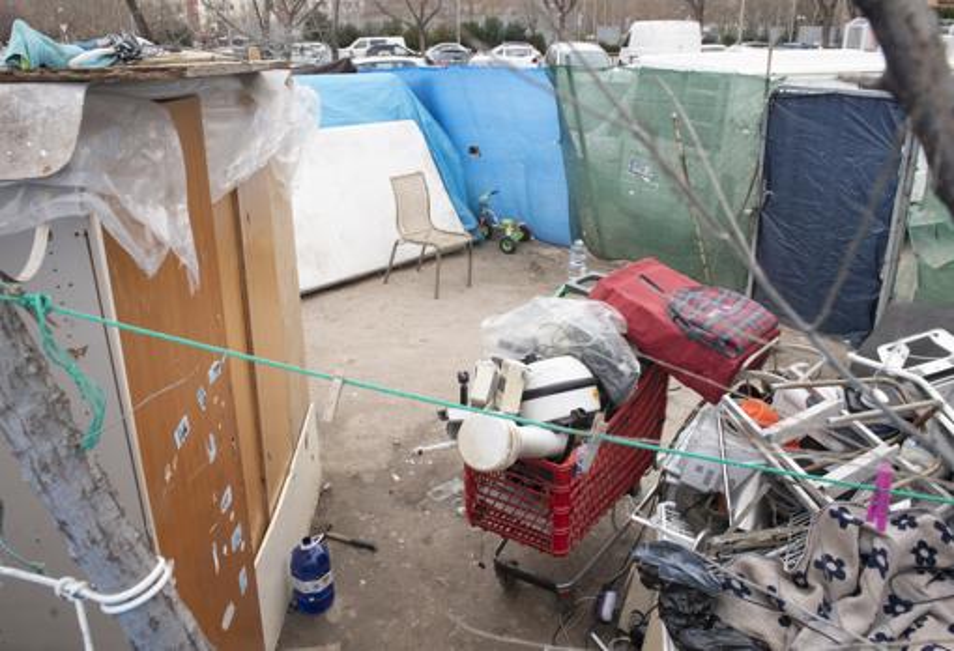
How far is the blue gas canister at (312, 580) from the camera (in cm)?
292.6
